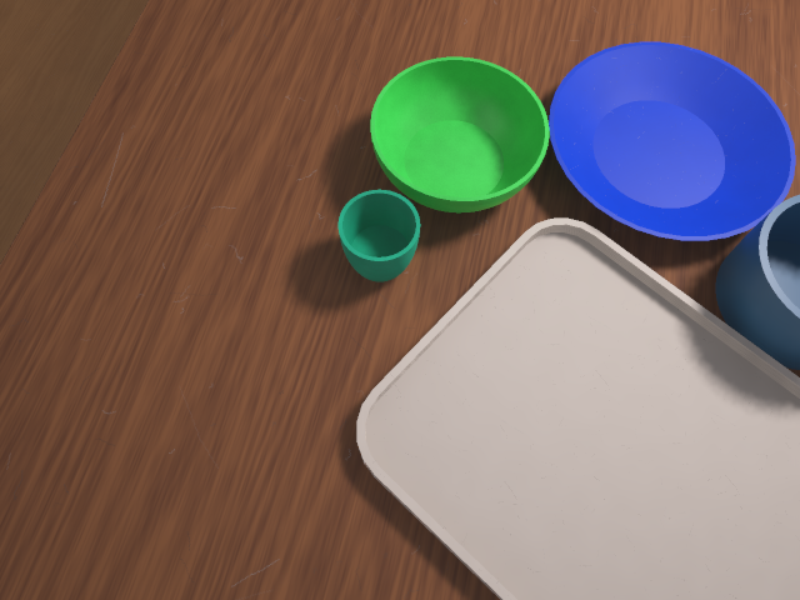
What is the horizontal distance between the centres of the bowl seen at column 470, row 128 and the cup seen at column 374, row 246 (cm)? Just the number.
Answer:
8.6
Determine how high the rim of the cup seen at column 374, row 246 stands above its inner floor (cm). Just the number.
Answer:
3.1
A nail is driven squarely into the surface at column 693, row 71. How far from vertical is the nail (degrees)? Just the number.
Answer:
34
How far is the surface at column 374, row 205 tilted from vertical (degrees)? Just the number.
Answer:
4
